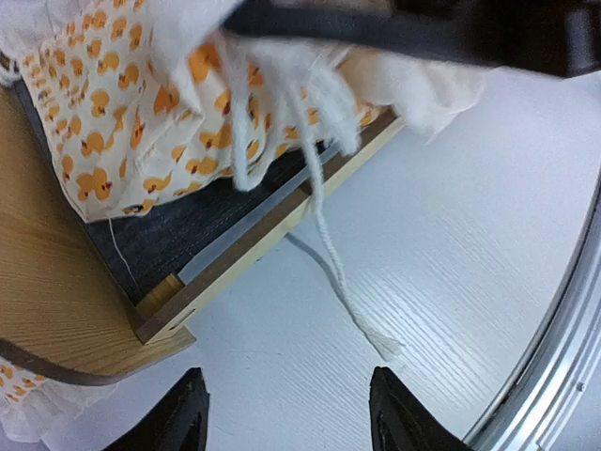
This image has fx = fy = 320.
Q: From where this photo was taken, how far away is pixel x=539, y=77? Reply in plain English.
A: 0.350 m, roughly.
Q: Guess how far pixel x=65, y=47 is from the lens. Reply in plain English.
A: 0.220 m from the camera.
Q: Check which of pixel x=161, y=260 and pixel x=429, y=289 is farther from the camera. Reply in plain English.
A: pixel x=429, y=289
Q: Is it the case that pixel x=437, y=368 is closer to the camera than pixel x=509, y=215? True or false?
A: true
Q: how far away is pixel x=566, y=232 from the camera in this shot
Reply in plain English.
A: Close to 0.292 m.
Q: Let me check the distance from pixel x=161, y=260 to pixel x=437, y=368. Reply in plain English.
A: Roughly 0.255 m.
